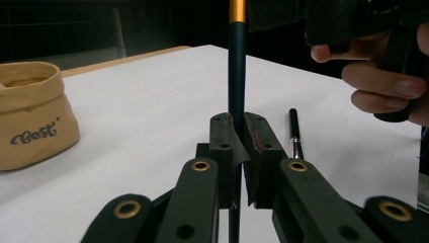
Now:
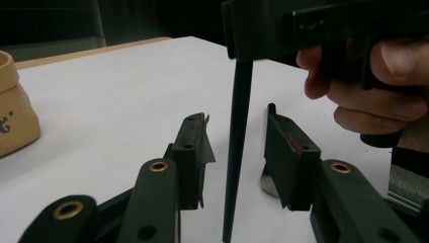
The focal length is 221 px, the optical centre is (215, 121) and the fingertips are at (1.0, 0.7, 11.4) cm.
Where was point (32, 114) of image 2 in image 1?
[73, 120]
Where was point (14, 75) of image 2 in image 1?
[61, 85]
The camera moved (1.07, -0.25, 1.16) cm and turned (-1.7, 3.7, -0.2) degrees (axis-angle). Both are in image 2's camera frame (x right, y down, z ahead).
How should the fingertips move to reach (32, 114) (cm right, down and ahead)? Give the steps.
In image 1: (73, 120)
Lens distortion: small
Corrected for the turn = (73, 120) rotated by (1.7, -3.7, 0.2) degrees = (52, 113)
Disparity in x = 52 - 32 = 20 px
Pixels from centre = 52 - 215 = -163 px
Depth = (focal length * move right - pixels from centre * move ahead) / disparity = (221 * 1.07 - (-163) * 1.16) / 20 = (236.47 - (-189.08)) / 20 = 425.55 / 20 = 21.3 cm
Right of the camera = (x - centre x) * depth / focal length = (32 - 215) * 21.3 / 221 = -17.6 cm
Down from the camera = (y - centre y) * depth / focal length = (114 - 121) * 21.3 / 221 = -0.7 cm
From the fingertips = (right, down, depth) - fingertips = (-17.6, -0.7, 21.3) - (1.0, 0.7, 11.4) = (-18.6, -1.4, 9.9) cm
Would the fingertips close on that exact spot? no
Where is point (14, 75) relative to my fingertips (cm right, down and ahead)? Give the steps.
In image 1: (61, 85)
Lens distortion: small
Corrected for the turn = (61, 85) rotated by (1.7, -3.7, 0.2) degrees = (38, 76)
Disparity in x = 38 - 14 = 24 px
Pixels from centre = 38 - 215 = -177 px
Depth = (focal length * move right - pixels from centre * move ahead) / disparity = (221 * 1.07 - (-177) * 1.16) / 24 = (236.47 - (-205.32)) / 24 = 441.79 / 24 = 18.4 cm
Right of the camera ~ -16.9 cm
Down from the camera ~ -3.9 cm
From the fingertips = (right, down, depth) - fingertips = (-16.9, -3.9, 18.4) - (1.0, 0.7, 11.4) = (-17.9, -4.6, 7.0) cm
Would the fingertips close on that exact spot? no
